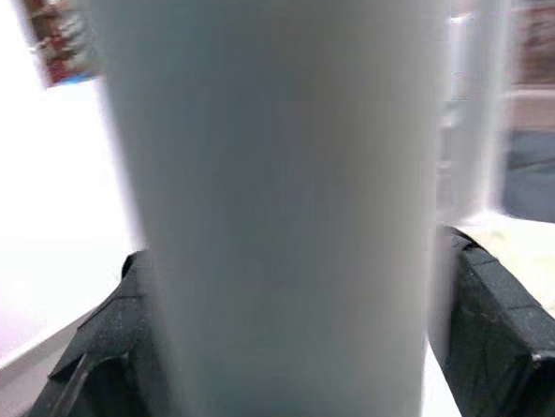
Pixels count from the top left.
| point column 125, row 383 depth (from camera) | 6.2 centimetres. |
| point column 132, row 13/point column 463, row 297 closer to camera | Point column 132, row 13. |
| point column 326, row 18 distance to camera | 4.1 centimetres. |
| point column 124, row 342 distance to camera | 6.2 centimetres. |
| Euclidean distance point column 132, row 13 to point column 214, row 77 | 1.2 centimetres. |
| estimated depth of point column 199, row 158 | 4.8 centimetres. |
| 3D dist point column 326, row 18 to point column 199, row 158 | 2.2 centimetres. |
